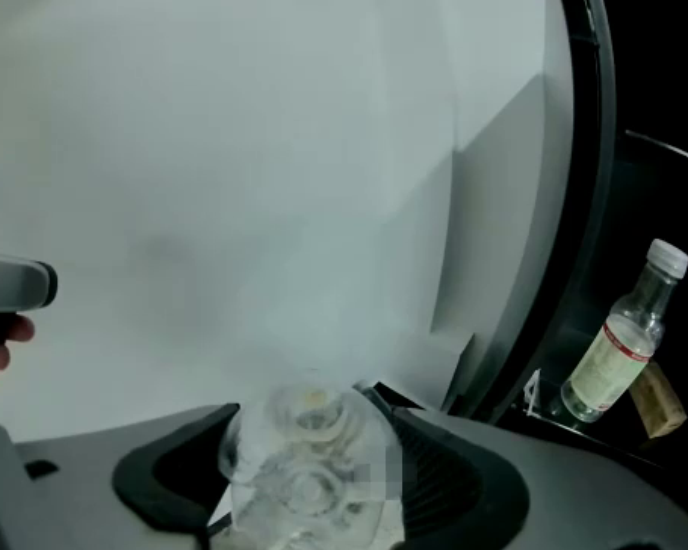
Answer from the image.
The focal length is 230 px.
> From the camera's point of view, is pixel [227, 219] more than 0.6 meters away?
no
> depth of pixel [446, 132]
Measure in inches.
16.5 inches
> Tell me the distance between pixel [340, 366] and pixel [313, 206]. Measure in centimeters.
44.1 centimeters
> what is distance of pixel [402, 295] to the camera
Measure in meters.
0.636 meters
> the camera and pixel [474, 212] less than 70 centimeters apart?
yes
